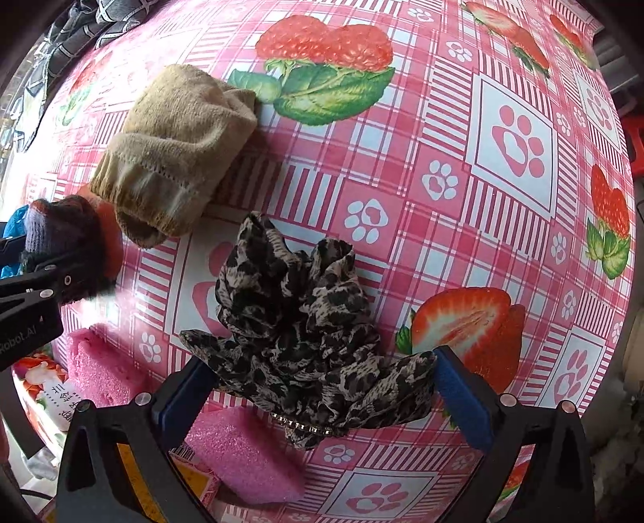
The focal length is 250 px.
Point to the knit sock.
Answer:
[60,246]

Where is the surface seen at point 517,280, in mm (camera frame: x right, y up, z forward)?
(102, -3, 103)

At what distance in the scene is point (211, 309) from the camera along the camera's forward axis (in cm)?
10.9

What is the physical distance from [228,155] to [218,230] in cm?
3.9

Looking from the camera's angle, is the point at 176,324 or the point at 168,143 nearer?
the point at 168,143

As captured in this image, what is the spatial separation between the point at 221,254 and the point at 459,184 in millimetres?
115

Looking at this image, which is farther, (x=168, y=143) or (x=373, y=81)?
(x=373, y=81)

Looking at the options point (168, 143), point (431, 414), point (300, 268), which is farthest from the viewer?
point (431, 414)

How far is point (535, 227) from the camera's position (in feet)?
0.324

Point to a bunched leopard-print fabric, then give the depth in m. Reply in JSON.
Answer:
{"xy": [298, 334], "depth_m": 0.092}

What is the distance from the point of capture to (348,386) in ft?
0.280

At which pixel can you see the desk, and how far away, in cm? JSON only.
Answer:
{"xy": [443, 201], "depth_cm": 10.0}

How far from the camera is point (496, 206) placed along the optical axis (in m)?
0.099

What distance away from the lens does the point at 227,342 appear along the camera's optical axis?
0.096 meters

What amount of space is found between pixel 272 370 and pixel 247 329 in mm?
22

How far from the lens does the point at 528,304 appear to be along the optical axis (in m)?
0.104

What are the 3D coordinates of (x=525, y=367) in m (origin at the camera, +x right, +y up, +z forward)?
(0.125, -0.057, 0.108)

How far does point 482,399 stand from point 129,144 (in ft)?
0.499

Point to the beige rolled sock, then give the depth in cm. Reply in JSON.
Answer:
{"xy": [177, 149], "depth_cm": 6.3}

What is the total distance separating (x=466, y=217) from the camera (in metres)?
0.100

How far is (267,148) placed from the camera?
100 mm
